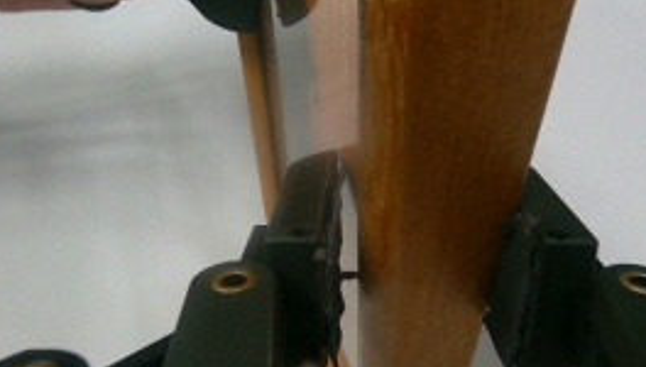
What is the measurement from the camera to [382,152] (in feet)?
0.227

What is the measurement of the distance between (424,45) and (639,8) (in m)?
0.346

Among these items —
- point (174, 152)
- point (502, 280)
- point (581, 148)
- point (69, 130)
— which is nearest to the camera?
point (502, 280)

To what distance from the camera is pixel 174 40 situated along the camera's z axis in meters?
0.392

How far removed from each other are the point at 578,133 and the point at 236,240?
0.586ft

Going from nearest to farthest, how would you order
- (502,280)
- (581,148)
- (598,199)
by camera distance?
1. (502,280)
2. (598,199)
3. (581,148)

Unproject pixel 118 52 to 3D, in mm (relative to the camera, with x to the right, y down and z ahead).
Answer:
(-148, -95, 393)

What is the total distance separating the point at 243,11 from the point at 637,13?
0.997 feet

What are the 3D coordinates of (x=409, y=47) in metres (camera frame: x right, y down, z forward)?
(0.010, -0.015, 0.060)

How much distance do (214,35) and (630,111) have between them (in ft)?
0.909

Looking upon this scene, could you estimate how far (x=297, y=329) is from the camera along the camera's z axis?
0.076 meters

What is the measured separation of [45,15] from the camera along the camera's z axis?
45.5 centimetres

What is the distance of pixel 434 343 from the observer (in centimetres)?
9.1

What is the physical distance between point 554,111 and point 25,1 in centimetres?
26.3

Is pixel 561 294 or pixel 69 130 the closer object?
pixel 561 294

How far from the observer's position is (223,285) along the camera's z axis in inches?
2.73

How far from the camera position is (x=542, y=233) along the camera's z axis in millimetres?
72

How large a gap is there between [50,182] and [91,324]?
0.107 meters

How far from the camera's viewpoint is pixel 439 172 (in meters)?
0.070

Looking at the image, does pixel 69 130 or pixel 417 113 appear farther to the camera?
pixel 69 130

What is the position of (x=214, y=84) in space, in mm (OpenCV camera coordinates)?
(-69, -64, 345)

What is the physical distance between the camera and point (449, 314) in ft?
0.287

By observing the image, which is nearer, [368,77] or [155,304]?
[368,77]
